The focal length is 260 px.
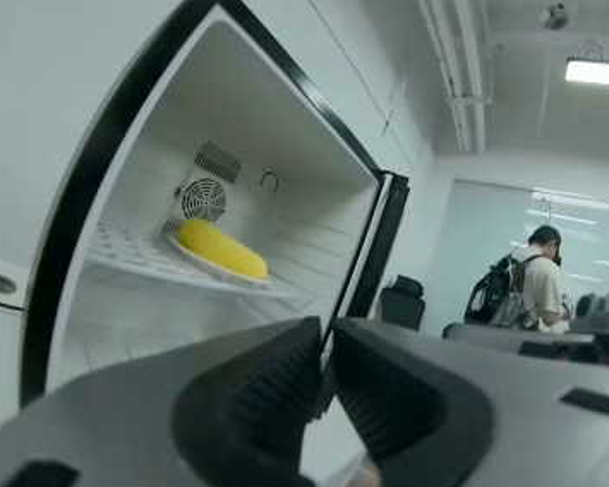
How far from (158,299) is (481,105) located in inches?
100.59

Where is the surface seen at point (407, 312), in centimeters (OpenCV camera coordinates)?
(98.0, 70.1, 241.4)

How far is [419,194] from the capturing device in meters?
2.637

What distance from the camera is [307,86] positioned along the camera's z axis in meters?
0.264

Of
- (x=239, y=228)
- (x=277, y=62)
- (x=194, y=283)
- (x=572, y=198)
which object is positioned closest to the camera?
(x=277, y=62)

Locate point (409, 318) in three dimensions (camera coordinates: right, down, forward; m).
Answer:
(0.996, 0.753, 2.412)

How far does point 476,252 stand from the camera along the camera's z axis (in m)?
2.463

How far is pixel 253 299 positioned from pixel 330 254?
0.198 meters

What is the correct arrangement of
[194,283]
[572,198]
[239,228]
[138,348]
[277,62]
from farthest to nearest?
[572,198]
[239,228]
[138,348]
[194,283]
[277,62]

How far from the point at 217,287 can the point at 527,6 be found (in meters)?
2.721

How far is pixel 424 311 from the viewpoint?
8.744ft

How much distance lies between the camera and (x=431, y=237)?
2.736 meters

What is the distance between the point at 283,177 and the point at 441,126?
3103 mm

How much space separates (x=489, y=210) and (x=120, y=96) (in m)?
3.136

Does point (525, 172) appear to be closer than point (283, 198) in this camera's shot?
No

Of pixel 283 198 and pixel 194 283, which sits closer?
pixel 194 283

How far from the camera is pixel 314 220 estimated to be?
1.666ft

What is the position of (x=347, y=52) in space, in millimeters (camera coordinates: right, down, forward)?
(231, -1089, 1210)

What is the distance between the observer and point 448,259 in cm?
261.9

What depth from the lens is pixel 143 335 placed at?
41.1 cm

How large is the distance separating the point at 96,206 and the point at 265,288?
243mm

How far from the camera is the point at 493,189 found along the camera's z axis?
2398mm
